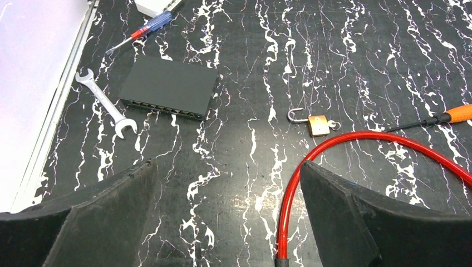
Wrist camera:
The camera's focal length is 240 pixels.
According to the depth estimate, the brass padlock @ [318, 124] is 42.0 cm from the camera.
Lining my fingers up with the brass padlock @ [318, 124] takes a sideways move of 15.4 cm right.
